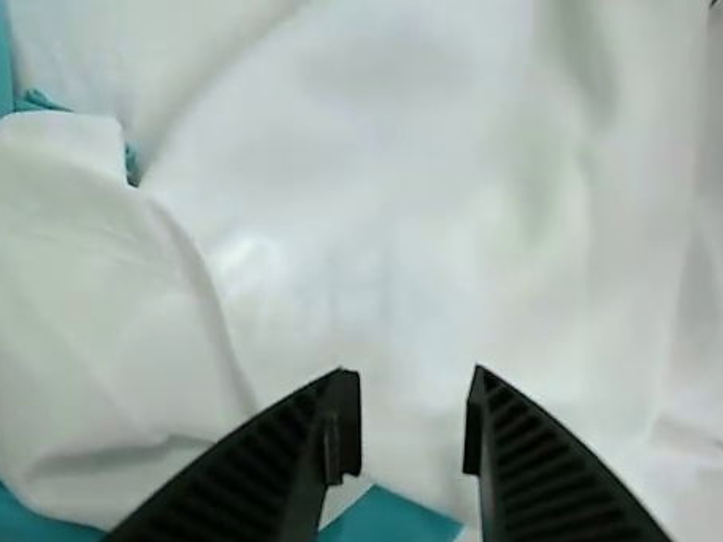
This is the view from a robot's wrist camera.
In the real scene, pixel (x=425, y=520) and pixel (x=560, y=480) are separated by 7.7 cm, point to point.
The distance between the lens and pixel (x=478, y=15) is 18.1 cm.
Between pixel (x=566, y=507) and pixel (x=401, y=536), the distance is 8.3 cm.
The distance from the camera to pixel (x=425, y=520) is 17.5 cm.
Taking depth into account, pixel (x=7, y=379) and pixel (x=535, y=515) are 10.9 cm apart.
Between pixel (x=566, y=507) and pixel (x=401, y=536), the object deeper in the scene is pixel (x=401, y=536).
